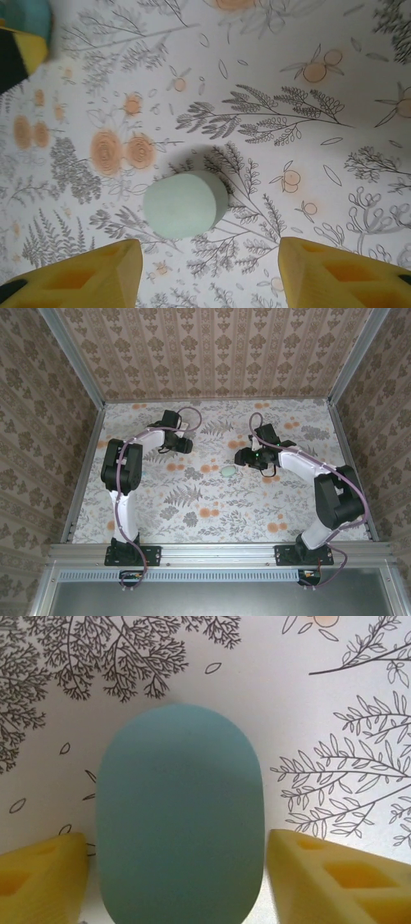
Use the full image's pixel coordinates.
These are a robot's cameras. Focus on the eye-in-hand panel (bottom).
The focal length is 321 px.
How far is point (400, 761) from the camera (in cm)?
10.6
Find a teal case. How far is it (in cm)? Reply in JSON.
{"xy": [178, 803], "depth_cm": 7.4}
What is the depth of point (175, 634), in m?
0.10
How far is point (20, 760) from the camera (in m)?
0.09
